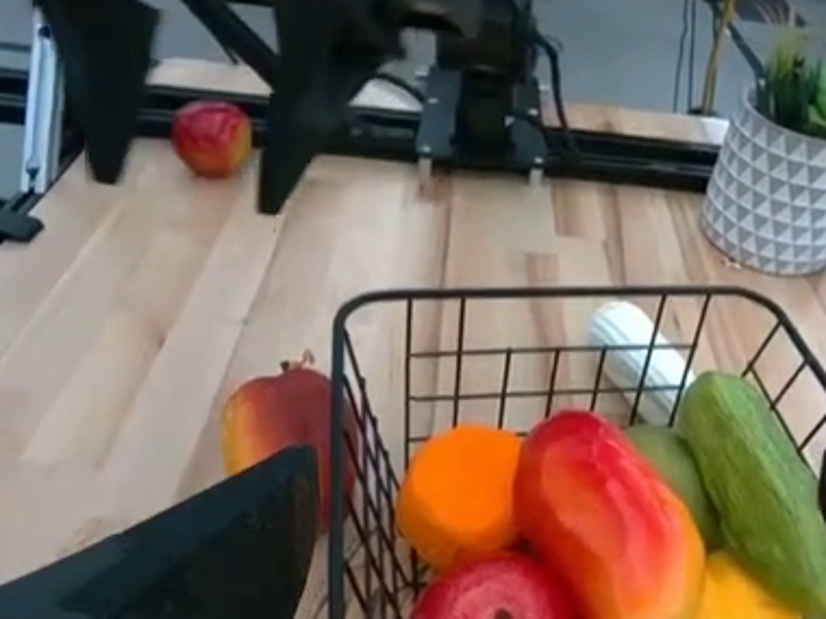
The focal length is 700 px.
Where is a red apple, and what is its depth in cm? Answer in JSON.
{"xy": [211, 135], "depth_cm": 58.9}
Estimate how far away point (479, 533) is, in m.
0.320
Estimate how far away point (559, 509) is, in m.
0.279
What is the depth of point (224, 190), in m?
0.607
